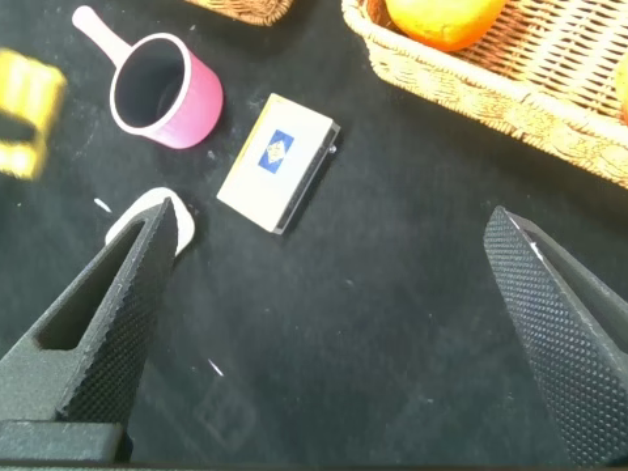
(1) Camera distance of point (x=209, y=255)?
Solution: 0.369 metres.
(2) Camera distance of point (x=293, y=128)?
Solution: 0.335 metres.
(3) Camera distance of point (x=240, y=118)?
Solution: 0.376 metres.
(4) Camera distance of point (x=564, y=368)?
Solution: 0.087 metres.
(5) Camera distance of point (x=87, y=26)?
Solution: 0.384 metres.
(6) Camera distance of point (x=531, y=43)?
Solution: 0.288 metres.
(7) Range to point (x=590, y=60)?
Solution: 0.274 metres.
